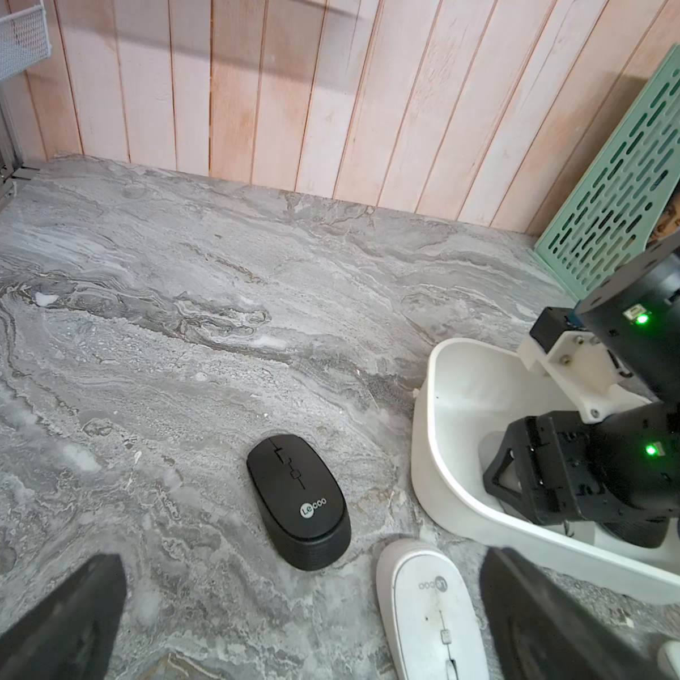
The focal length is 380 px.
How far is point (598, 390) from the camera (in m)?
0.25
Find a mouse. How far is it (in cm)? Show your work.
Location: (298, 494)
Endpoints: (260, 514), (339, 487)
Size in pixels = √((339 − 260)² + (514 − 487)²) = 83 px
True size ≈ 5.8 cm
Distance from the camera = focal length × true size / size in pixels = 380 × 5.8 / 83 = 26.6 cm
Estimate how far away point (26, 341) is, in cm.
33.7
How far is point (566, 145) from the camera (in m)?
0.58
